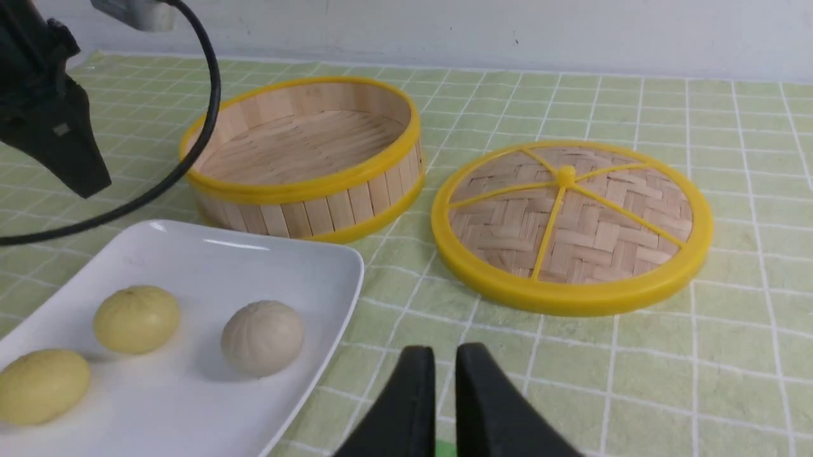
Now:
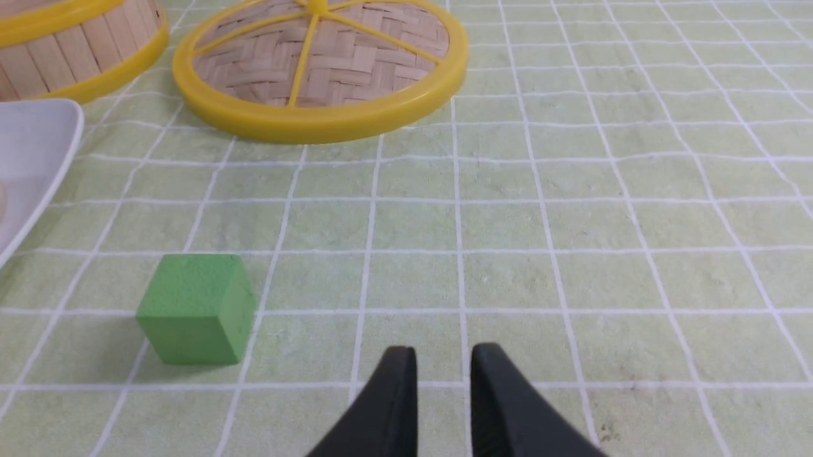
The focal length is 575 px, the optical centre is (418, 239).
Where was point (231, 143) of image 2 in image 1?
[476, 302]
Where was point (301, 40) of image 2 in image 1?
[548, 212]
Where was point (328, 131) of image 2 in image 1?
[566, 308]
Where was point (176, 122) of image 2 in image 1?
[430, 271]
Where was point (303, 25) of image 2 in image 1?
[551, 196]
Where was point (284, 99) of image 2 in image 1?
[528, 270]
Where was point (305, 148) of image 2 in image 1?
[541, 319]
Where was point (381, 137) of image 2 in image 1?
[616, 319]
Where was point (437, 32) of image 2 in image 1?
[680, 209]
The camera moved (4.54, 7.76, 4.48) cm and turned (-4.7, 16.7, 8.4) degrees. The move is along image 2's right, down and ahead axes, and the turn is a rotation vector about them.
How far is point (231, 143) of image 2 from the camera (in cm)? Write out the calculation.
Match in image 1: (476, 302)
Lens distortion: small
Without the rotation = (476, 302) rotated by (4.7, -16.7, -8.4) degrees = (313, 258)
Disparity in y = 258 - 143 = 115 px
Pixels from centre = 258 - 239 = 19 px
Depth = (focal length * move down - pixels from centre * move ahead) / disparity = (575 * 7.76 - 19 * 4.48) / 115 = (4462 - 85.12) / 115 = 4376.88 / 115 = 38.1 cm
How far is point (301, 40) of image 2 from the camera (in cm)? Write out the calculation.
Match in image 1: (548, 212)
Lens distortion: small
Without the rotation = (548, 212) rotated by (4.7, -16.7, -8.4) degrees = (370, 159)
Disparity in y = 159 - 40 = 119 px
Pixels from centre = 159 - 239 = -80 px
Depth = (focal length * move down - pixels from centre * move ahead) / disparity = (575 * 7.76 - (-80) * 4.48) / 119 = (4462 - (-358.4)) / 119 = 4820.4 / 119 = 40.5 cm
